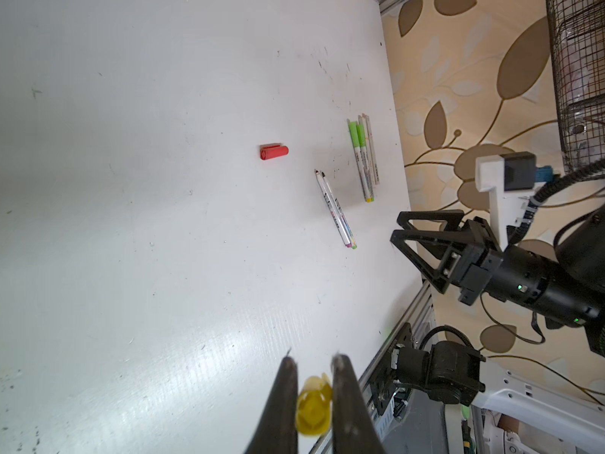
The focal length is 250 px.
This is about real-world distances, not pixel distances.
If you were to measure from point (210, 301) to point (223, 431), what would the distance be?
115 millimetres

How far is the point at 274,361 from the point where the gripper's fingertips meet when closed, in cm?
22.1

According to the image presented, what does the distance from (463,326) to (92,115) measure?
2.867 feet

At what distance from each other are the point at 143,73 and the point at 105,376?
0.722 feet

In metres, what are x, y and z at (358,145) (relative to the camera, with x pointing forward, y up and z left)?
(0.469, 0.143, -0.106)

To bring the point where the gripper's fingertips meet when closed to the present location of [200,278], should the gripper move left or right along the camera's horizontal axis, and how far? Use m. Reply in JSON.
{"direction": "left", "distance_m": 0.097}

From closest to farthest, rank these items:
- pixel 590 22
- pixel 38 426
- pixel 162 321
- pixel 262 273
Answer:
pixel 38 426, pixel 162 321, pixel 262 273, pixel 590 22

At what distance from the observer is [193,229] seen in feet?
0.78

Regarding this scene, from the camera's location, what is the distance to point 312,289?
0.35 m

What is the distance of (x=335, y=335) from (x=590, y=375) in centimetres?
65.7

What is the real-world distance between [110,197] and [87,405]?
133 mm

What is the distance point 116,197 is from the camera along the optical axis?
0.646ft

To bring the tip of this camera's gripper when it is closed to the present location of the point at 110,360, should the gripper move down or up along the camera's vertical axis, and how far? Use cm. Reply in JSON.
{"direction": "down", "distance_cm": 3.8}

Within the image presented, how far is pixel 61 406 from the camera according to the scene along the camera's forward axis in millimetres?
167

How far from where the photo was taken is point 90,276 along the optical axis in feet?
0.60

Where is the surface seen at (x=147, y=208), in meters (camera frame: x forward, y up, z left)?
(0.211, 0.014, 0.125)

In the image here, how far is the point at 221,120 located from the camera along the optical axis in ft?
0.88

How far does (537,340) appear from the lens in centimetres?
60.0

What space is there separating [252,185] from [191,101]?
0.309 feet

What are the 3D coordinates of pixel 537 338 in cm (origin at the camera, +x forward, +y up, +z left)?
(59.9, -25.9, -58.7)

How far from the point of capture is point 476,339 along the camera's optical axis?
2.256ft

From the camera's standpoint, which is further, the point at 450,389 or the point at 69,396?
the point at 450,389

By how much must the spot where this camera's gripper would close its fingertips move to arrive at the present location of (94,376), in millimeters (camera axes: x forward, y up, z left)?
(86, -44, 145)

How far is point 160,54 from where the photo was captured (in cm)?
23.0

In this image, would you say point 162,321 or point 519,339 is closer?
point 162,321

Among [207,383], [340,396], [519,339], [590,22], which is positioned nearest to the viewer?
[340,396]
